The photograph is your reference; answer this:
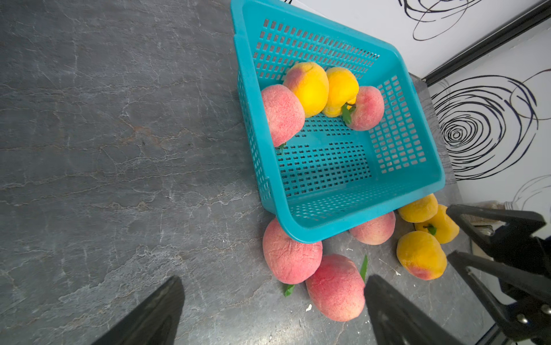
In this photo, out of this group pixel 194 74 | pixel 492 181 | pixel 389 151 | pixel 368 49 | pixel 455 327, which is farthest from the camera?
pixel 492 181

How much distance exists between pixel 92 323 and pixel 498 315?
37.5 centimetres

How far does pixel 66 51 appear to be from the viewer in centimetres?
21.0

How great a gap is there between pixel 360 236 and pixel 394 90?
282 millimetres

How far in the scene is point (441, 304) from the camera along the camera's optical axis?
1.386 feet

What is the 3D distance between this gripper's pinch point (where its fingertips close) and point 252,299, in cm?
17.5

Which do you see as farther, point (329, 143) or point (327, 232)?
point (329, 143)

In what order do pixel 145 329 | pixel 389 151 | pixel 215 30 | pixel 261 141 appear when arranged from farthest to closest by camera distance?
pixel 389 151
pixel 215 30
pixel 261 141
pixel 145 329

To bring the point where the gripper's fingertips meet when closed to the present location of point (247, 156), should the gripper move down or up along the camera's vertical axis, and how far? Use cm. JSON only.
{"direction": "up", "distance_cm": 7.5}

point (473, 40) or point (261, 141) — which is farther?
point (473, 40)

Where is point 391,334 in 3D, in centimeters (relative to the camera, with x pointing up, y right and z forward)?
(-6.1, 4.8, 7.9)

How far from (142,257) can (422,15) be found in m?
0.770

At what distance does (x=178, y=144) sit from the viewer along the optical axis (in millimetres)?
242

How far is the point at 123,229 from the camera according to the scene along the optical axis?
0.648ft

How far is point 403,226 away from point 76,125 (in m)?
0.558

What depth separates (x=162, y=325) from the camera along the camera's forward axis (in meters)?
0.078

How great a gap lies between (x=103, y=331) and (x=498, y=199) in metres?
0.924

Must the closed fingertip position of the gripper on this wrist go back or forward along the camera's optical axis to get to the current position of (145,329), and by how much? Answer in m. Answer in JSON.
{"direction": "back", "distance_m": 0.028}

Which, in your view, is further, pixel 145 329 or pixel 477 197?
pixel 477 197

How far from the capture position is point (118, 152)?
0.693 feet

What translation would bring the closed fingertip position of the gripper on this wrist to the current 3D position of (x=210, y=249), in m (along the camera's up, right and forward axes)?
(-0.033, -0.076, 0.136)

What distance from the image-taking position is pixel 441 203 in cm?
53.4

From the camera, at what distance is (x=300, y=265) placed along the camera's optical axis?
21.2 centimetres

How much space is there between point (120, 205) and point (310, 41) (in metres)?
0.316

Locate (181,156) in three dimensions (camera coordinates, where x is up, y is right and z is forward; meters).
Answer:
(0.021, -0.115, 0.241)

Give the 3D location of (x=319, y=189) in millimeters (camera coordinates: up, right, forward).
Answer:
(-25, 78, 329)

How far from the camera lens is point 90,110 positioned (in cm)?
20.8
